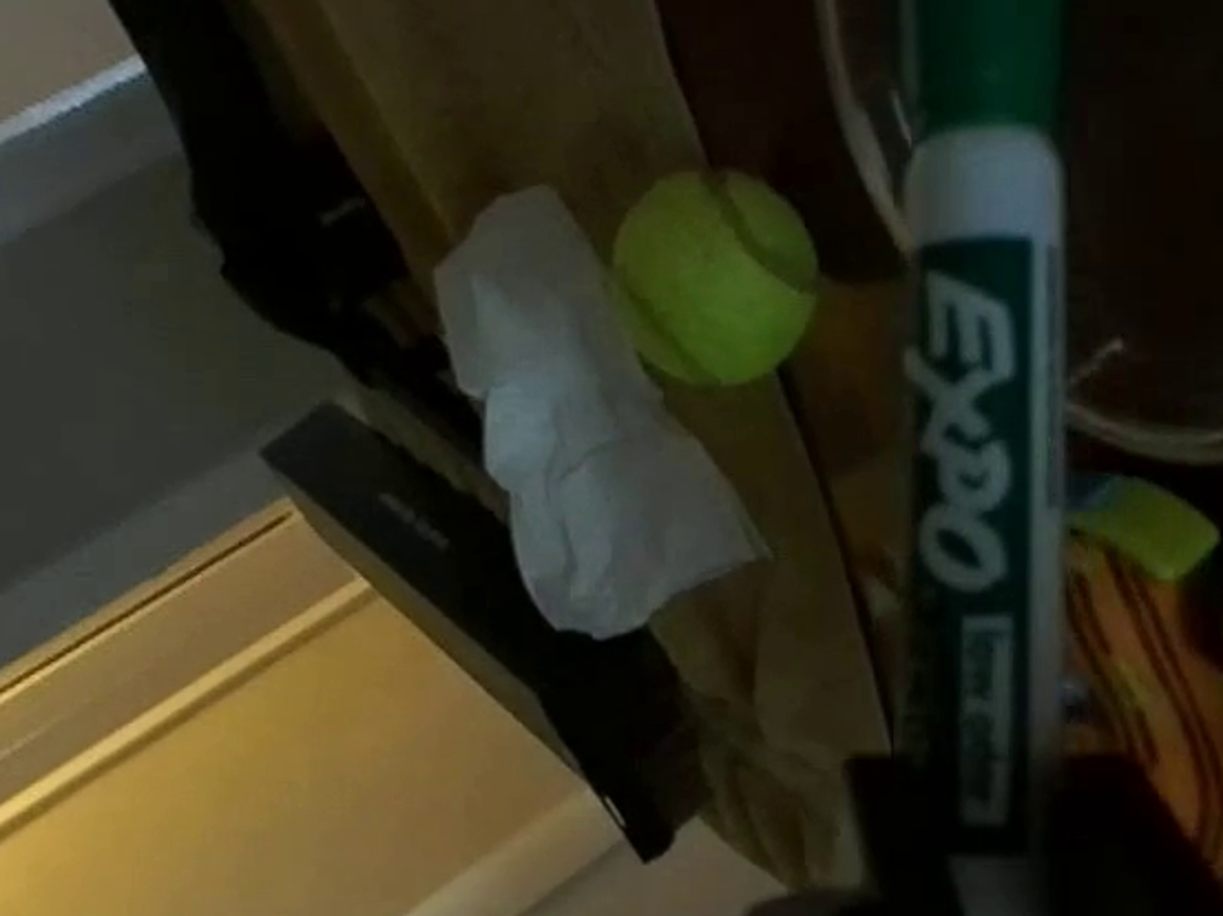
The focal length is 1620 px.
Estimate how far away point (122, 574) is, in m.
2.15
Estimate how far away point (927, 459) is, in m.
0.16
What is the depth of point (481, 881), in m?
2.92
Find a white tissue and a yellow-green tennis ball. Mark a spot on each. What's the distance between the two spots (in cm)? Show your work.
White tissue: at (635, 532), depth ≈ 64.3 cm
Yellow-green tennis ball: at (713, 255), depth ≈ 46.6 cm
Offset in the image plane ≈ 7.4 cm
Depth offset = 64.3 - 46.6 = 17.7 cm
Total distance = √(offset in the image plane² + depth offset²) = √(7.4² + 17.7²) = 19.2 cm
